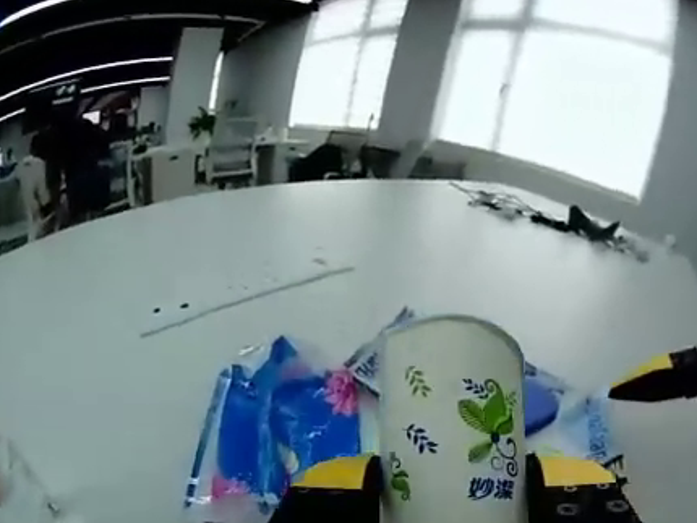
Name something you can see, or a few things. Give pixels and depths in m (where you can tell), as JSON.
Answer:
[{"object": "paper cup", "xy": [451, 428], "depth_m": 0.092}, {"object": "tabletop", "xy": [133, 350]}]

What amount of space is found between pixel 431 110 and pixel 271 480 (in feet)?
9.77

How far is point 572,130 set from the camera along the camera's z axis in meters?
1.85

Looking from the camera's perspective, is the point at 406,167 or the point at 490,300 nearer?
the point at 490,300

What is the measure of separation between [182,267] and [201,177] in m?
2.79

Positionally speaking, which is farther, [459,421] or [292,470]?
[292,470]

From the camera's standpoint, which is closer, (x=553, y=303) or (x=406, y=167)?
(x=553, y=303)

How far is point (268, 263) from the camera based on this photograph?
1.532 ft

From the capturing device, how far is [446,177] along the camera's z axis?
2.42 metres

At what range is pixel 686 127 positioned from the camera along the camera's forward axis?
1.19 metres

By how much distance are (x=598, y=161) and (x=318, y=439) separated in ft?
7.75

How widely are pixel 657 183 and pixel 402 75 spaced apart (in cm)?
233.4

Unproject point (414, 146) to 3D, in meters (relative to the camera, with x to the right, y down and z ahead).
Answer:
(0.355, -0.688, 1.938)

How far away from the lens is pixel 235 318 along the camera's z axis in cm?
33.8

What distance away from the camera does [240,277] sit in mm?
423

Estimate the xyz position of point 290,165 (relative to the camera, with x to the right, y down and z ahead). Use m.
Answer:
(-0.542, -0.848, 2.971)

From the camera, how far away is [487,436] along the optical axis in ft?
0.29

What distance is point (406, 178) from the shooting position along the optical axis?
1810 mm
